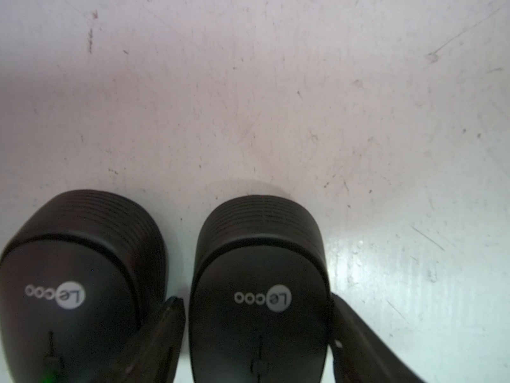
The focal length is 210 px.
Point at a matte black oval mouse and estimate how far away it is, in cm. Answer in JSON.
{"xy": [259, 309], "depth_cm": 8.1}
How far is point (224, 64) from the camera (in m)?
0.103
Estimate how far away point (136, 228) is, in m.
0.092
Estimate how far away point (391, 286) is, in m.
0.111
